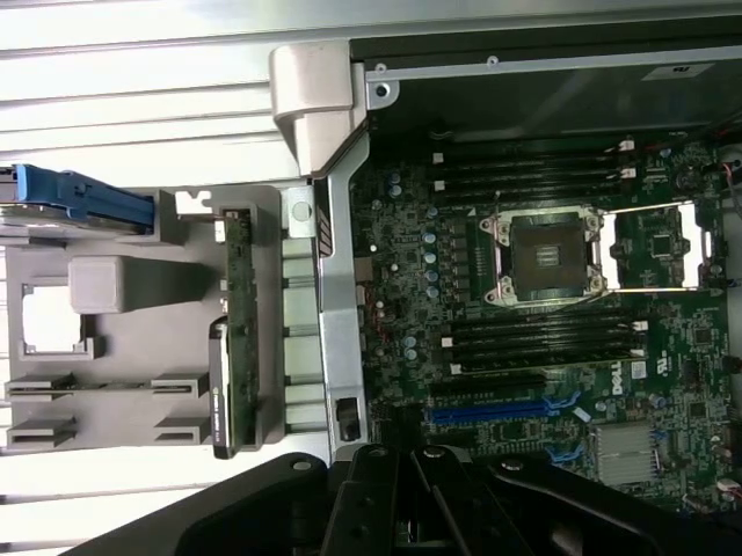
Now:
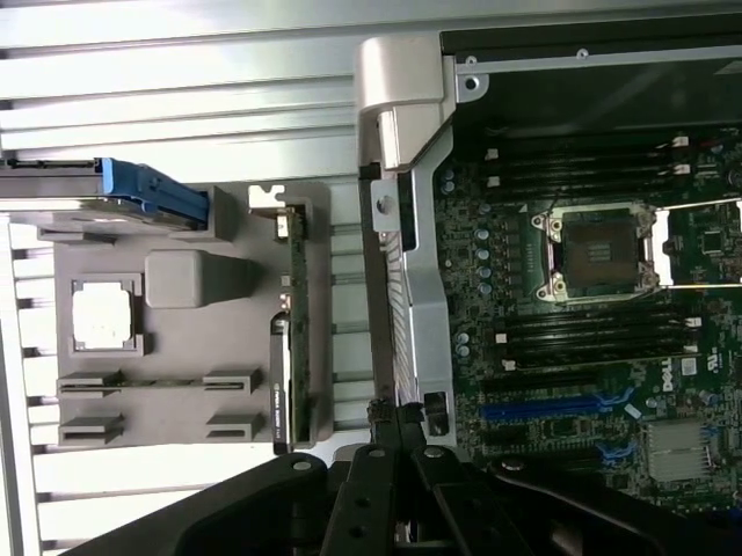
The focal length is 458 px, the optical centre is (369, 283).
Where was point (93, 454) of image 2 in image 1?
[47, 457]
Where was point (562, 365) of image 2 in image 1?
[509, 368]
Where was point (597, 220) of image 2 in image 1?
[546, 224]
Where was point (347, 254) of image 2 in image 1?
[298, 257]
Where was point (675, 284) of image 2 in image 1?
[623, 287]
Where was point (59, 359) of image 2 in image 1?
[11, 362]
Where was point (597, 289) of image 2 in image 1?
[546, 292]
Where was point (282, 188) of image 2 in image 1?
[208, 194]
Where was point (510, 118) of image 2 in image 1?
[451, 123]
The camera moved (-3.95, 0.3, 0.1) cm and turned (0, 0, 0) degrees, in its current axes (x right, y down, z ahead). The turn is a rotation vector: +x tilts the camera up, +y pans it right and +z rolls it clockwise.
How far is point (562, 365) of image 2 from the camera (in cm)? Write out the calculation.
In image 1: (509, 368)
Lens distortion: small
Corrected for the turn = (509, 368) rotated by (0, 0, 0) degrees = (509, 368)
Parallax in x = 509 - 562 = -53 px
Pixels from centre = 509 - 369 = 140 px
Depth = (focal length * move right - pixels from centre * move ahead) / parallax = (458 * (-3.95) - 140 * 0.1) / (-53) = (-1809.1 - 14) / (-53) = -1823.1 / (-53) = 34.4 cm
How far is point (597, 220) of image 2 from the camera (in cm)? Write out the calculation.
In image 1: (546, 224)
Lens distortion: small
Corrected for the turn = (546, 224) rotated by (0, 0, 0) degrees = (546, 224)
Parallax in x = 546 - 597 = -51 px
Pixels from centre = 546 - 369 = 177 px
Depth = (focal length * move right - pixels from centre * move ahead) / parallax = (458 * (-3.95) - 177 * 0.1) / (-51) = (-1809.1 - 17.7) / (-51) = -1826.8 / (-51) = 35.8 cm
